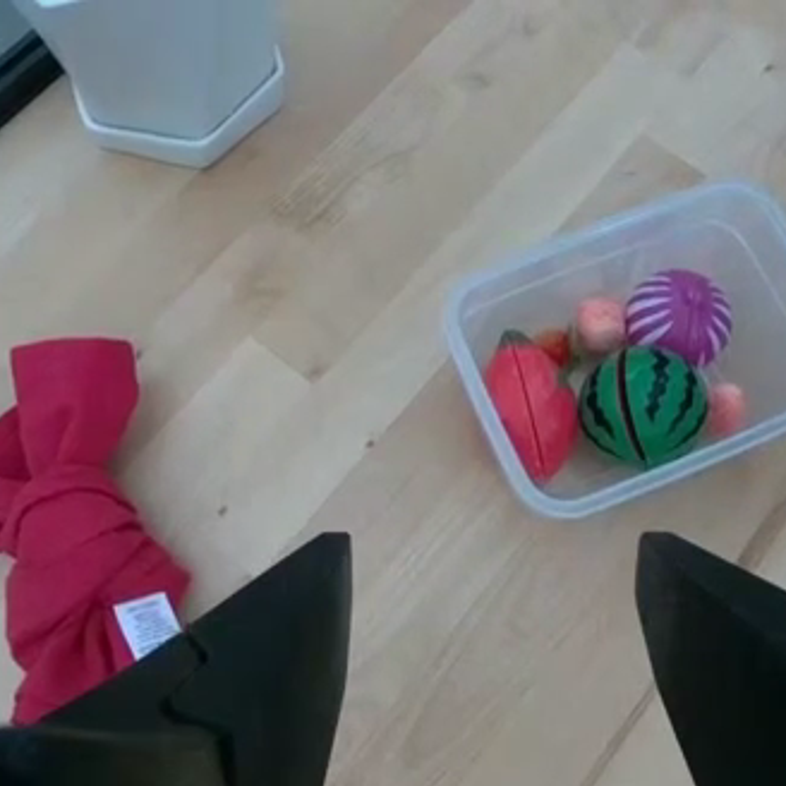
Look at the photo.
Give the straight-line distance between the green striped ball at (643,401) and the tool tip. Reply in plain English.
273 millimeters from the fingertips.
What direction, left or right, puts the gripper in line with the purple ball at (681,312)? Reply in plain English.
Right, no doubt.
Along the gripper's pointing direction, would the purple ball at (681,312) lie beyond a 700 millimeters advance?
no
